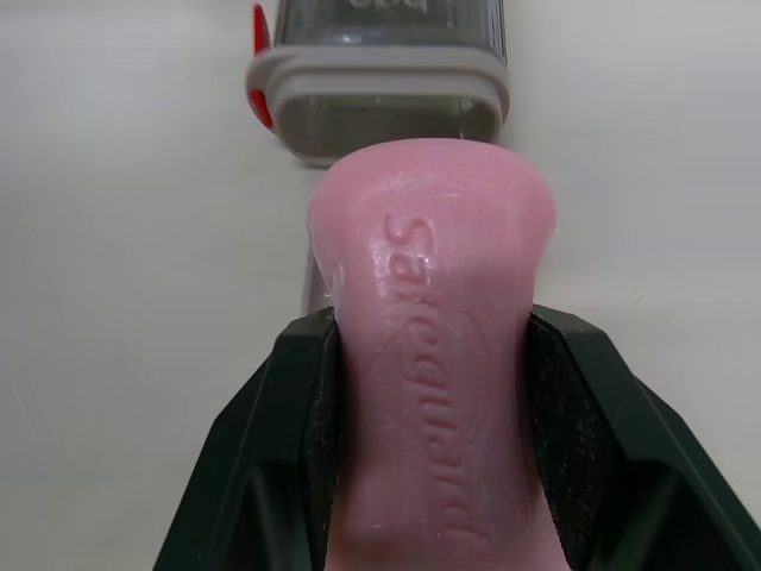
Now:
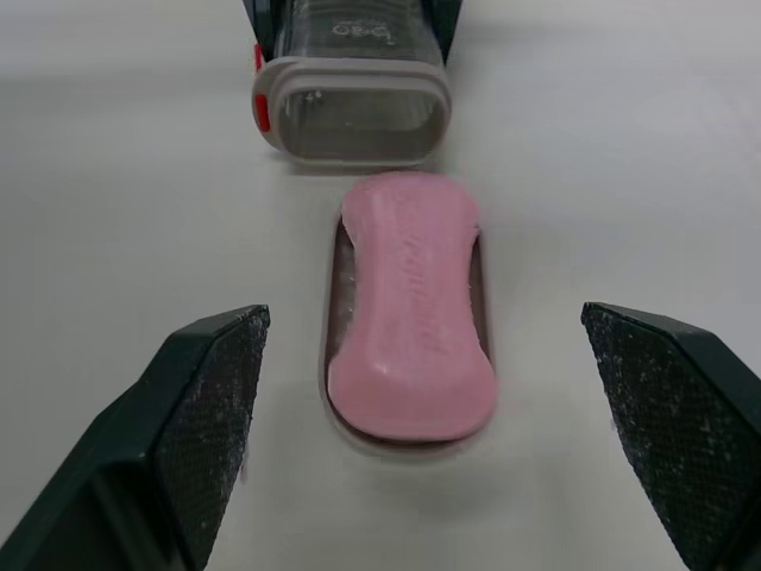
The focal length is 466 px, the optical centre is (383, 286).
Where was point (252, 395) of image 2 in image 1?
on the gripper
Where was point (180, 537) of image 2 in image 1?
on the gripper
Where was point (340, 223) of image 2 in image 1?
moved
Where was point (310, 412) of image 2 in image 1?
hidden
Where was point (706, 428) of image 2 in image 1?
on the gripper
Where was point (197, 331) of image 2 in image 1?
on the gripper
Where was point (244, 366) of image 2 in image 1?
on the gripper
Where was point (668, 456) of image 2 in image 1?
on the gripper
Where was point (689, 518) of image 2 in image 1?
on the gripper
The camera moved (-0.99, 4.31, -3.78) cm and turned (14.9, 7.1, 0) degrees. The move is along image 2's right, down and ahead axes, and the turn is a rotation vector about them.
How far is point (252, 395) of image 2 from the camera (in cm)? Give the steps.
Same point in image 1: it moves with the camera, so can't triangulate
Estimated depth ≈ 9.2 cm
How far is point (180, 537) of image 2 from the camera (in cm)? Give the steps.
Same point in image 1: it moves with the camera, so can't triangulate
Estimated depth ≈ 6.2 cm
